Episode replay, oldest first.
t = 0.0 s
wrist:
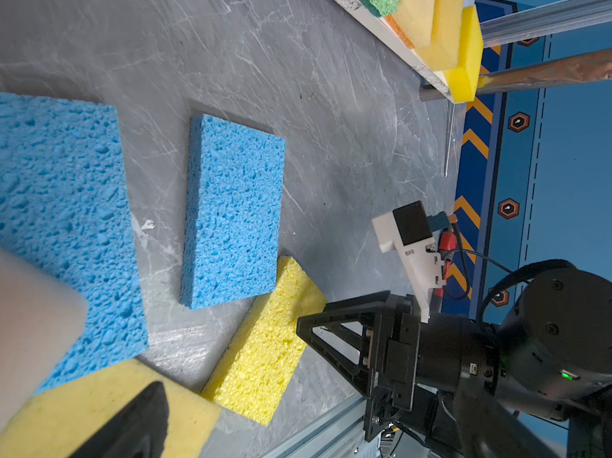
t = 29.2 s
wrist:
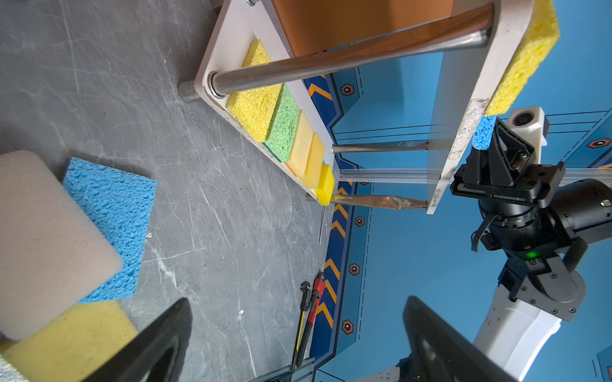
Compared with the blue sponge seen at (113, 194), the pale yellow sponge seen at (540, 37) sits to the right in the photo.
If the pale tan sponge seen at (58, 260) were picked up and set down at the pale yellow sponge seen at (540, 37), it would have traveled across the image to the right.
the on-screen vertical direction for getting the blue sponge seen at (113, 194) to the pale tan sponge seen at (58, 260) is down
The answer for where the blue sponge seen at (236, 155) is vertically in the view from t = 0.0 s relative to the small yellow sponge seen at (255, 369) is up.
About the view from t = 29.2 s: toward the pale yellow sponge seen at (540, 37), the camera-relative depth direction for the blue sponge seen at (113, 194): closer
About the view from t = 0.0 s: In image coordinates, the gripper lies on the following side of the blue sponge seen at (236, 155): right.
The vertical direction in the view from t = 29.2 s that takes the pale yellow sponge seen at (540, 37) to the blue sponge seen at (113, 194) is down.
